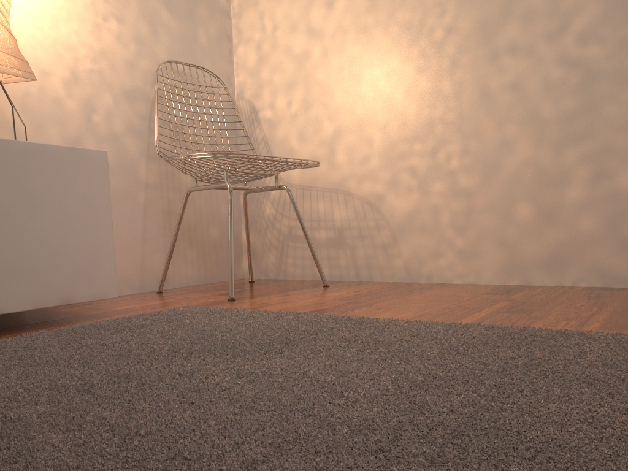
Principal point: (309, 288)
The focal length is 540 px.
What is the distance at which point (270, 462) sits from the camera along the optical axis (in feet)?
1.45

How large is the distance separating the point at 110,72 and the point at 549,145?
5.05ft

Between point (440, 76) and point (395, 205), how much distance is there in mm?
486

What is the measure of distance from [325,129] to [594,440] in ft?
6.40

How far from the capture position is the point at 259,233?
250 centimetres

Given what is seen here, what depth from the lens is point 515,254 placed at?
1.87 meters

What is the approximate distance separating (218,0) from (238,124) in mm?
531

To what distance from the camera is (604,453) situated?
435 mm

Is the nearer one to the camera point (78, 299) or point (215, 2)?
point (78, 299)

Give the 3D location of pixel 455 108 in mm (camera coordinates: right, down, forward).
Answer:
(519, -642, 1931)

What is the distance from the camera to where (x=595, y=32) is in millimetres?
1666

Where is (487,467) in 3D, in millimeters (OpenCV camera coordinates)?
(140, 141, 428)

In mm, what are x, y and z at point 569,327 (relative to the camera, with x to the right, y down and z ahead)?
(521, 79, 1087)

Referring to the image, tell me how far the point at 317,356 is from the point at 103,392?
31cm

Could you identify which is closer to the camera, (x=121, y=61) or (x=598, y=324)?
(x=598, y=324)

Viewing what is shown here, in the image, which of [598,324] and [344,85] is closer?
[598,324]

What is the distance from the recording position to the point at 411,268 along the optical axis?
209 centimetres

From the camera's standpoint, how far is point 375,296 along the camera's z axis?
170 cm

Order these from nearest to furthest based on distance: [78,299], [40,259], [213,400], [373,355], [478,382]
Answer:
1. [213,400]
2. [478,382]
3. [373,355]
4. [40,259]
5. [78,299]

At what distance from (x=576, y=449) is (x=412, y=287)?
1.49 meters

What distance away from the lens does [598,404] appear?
56 cm

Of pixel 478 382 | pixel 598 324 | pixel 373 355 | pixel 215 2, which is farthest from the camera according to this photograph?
pixel 215 2

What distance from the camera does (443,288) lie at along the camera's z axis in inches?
72.9
